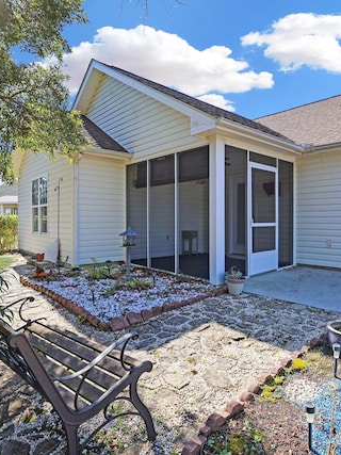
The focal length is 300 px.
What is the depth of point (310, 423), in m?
1.780
